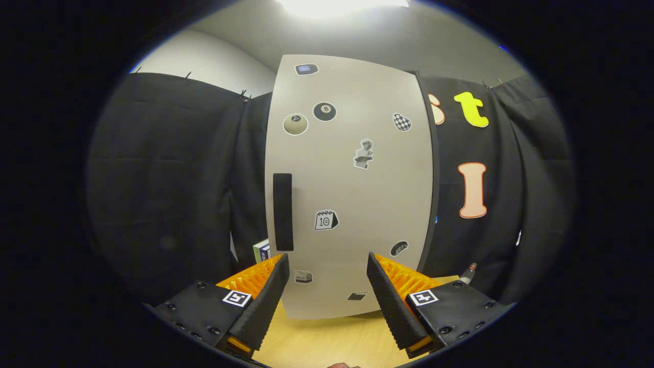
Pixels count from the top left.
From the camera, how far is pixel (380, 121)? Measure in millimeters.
295 millimetres
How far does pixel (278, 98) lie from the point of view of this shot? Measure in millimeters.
245 millimetres
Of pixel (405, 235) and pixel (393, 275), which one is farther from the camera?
Pixel (405, 235)
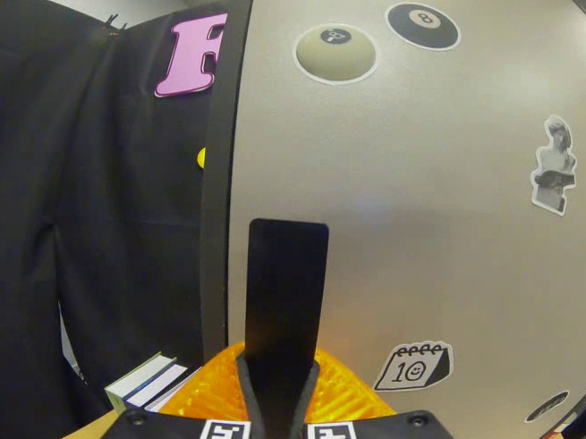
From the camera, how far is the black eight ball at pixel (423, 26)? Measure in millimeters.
123 millimetres
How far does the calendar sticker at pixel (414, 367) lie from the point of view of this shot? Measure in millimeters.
135 millimetres
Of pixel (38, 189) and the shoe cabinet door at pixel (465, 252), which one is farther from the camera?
Pixel (38, 189)
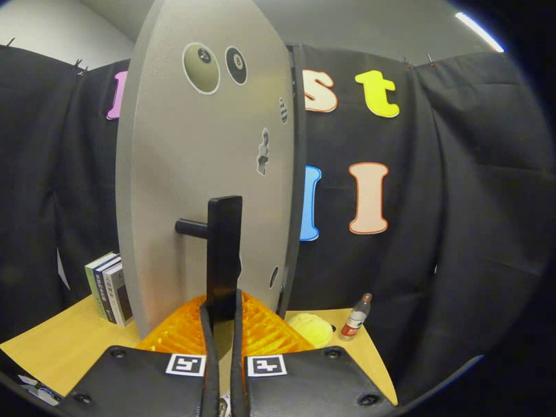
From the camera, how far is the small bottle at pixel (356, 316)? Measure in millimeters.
674 millimetres
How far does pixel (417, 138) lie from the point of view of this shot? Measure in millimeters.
812 millimetres
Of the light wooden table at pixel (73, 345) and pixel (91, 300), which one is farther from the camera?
Pixel (91, 300)
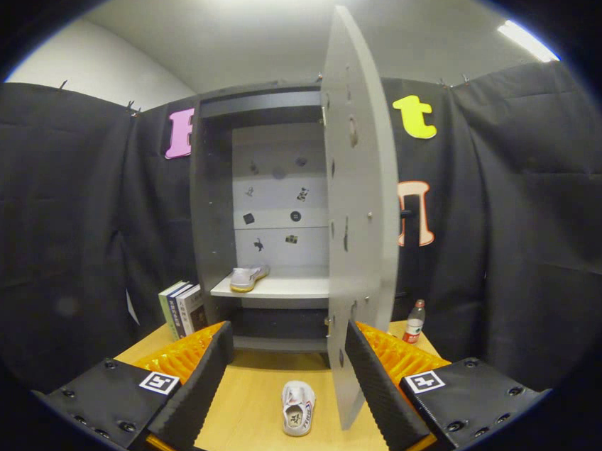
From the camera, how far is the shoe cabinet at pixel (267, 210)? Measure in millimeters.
865 millimetres
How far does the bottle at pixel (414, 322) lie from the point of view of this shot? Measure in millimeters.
707 millimetres
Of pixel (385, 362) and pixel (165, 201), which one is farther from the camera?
Pixel (165, 201)
